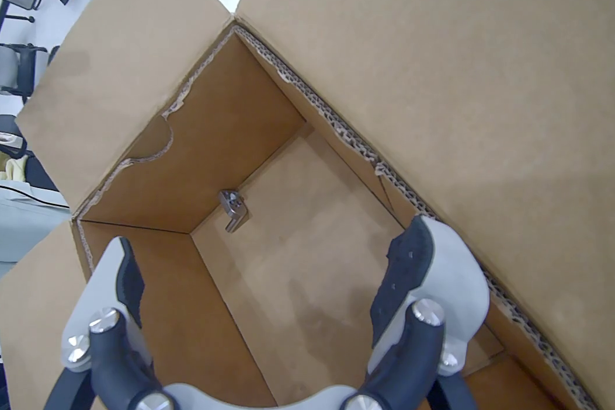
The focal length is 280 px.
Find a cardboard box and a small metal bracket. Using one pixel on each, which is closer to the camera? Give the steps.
Cardboard box: pixel (480, 68), depth ≈ 9.6 cm
Small metal bracket: pixel (231, 201), depth ≈ 28.2 cm
Compare the depths: 9.6 < 28.2
Closer to the camera: cardboard box
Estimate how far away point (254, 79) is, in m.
0.198
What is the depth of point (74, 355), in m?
0.078
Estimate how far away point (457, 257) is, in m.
0.086
